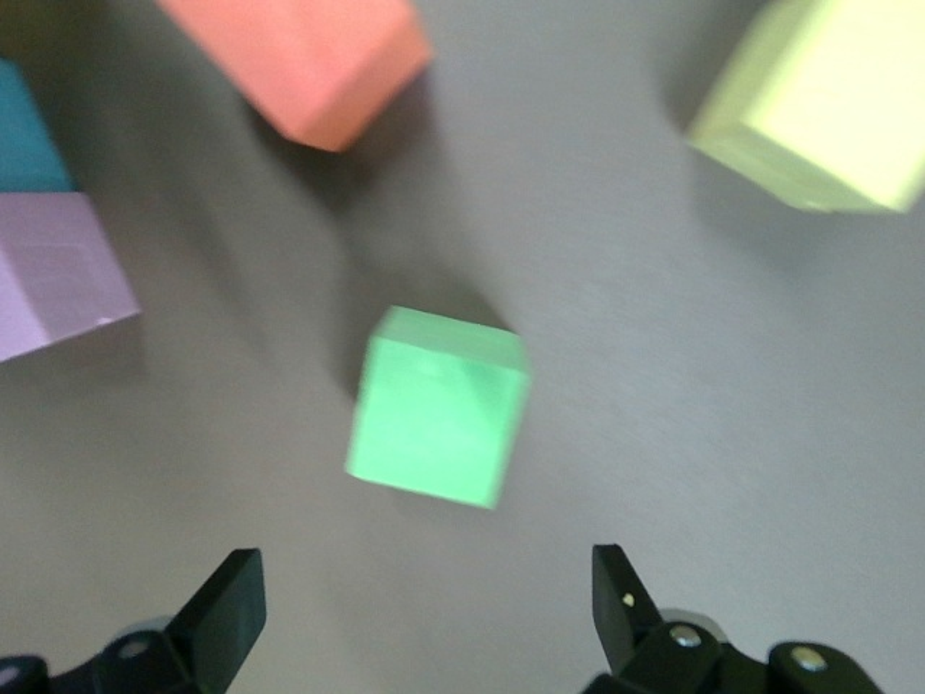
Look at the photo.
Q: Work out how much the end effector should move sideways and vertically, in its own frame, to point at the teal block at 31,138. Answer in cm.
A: Left: 17.5 cm and up: 14.1 cm
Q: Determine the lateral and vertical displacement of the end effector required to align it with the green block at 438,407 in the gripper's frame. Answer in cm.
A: Right: 0.1 cm and up: 3.1 cm
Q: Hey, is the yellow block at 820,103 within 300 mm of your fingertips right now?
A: Yep
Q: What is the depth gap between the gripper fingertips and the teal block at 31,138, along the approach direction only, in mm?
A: Around 92 mm
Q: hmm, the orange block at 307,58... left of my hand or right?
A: Left
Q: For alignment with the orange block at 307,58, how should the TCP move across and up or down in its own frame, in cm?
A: Left: 4.1 cm and up: 15.3 cm
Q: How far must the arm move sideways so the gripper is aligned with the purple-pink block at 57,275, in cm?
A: Left: 15.4 cm
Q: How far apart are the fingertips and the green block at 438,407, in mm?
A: Around 65 mm
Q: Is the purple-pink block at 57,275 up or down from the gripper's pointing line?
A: Up
